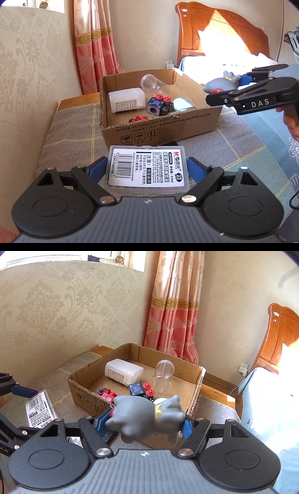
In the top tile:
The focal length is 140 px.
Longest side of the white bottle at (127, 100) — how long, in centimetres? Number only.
8.2

